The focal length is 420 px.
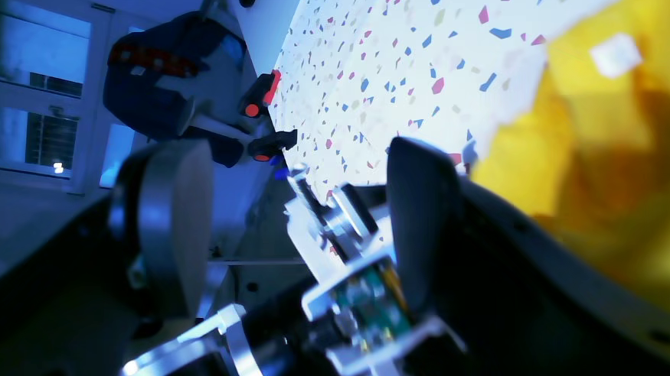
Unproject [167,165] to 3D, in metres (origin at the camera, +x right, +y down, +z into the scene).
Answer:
(-0.034, -0.005, 0.082)

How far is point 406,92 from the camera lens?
39.5 centimetres

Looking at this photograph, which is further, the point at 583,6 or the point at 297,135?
the point at 297,135

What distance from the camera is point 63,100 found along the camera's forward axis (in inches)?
98.75

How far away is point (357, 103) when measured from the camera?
468 mm

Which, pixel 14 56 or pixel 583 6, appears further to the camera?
pixel 14 56

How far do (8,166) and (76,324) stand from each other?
3339 millimetres

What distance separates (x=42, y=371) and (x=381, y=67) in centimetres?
42.1

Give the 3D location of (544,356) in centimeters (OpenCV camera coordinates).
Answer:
(3.0, 2.5, 6.5)

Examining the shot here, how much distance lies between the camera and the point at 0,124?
8.021 feet

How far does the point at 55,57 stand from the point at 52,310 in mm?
2942

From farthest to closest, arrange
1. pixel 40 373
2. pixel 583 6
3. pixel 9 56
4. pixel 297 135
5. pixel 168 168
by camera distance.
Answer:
pixel 9 56
pixel 297 135
pixel 583 6
pixel 168 168
pixel 40 373

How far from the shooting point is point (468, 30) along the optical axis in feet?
1.106

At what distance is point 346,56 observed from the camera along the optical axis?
0.511 m

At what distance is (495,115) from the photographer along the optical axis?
0.301 metres

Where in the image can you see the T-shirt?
[660,205]

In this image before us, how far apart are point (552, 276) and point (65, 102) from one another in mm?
3074

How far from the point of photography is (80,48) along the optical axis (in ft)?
7.780
